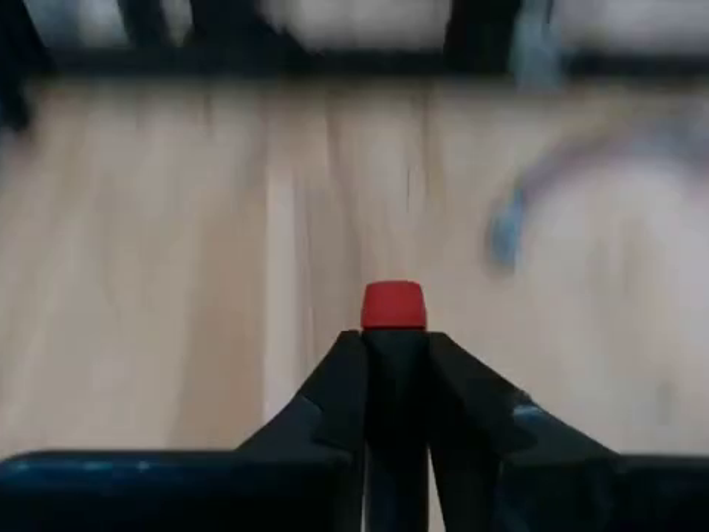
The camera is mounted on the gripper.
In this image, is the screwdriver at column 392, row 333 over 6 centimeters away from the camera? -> yep
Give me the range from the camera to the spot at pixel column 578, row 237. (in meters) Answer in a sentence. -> From the lens, the spot at pixel column 578, row 237 is about 0.316 meters away.
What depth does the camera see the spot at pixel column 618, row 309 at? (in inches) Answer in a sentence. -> The spot at pixel column 618, row 309 is at a depth of 11.3 inches.
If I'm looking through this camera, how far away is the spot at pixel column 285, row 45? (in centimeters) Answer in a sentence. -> The z-distance from the camera to the spot at pixel column 285, row 45 is 38.0 centimeters.
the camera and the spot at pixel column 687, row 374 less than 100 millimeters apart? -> nope
